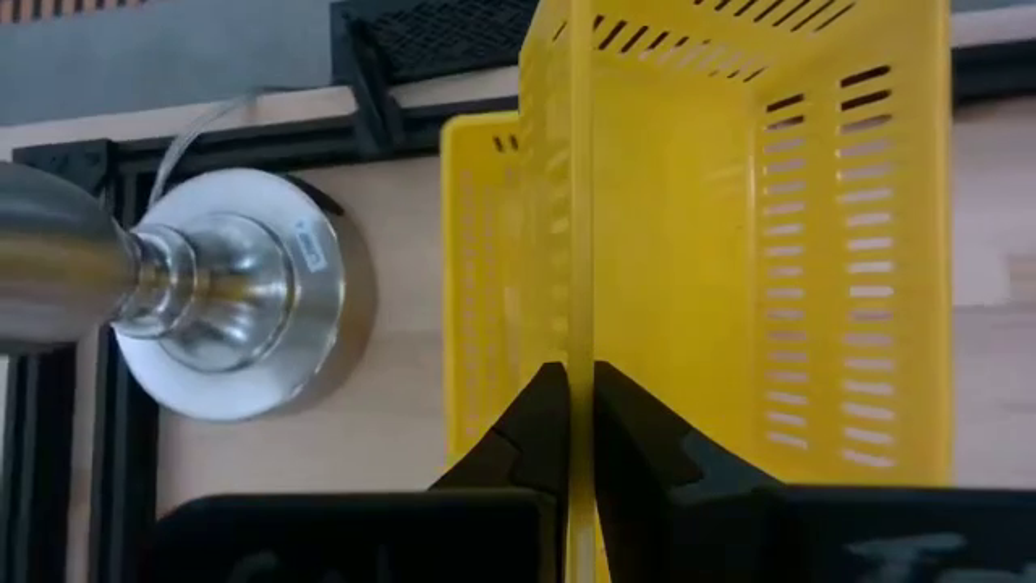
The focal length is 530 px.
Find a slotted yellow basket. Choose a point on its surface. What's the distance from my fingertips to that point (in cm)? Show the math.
Where the fingertips would meet: pixel (571, 389), depth ≈ 11.0 cm
Slotted yellow basket: pixel (745, 227), depth ≈ 18.8 cm
Ahead = object depth - fingertip depth = 18.8 - 11.0 = 7.8 cm
Right of the fingertips ≈ 7.0 cm
Down from the fingertips ≈ -4.4 cm
Straight-line distance = √(ahead² + right² + down²) = √(7.8² + 7.0² + (-4.4)²) = 11.4 cm
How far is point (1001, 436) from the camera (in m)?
0.233
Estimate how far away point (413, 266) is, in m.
0.283
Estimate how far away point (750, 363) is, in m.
0.192
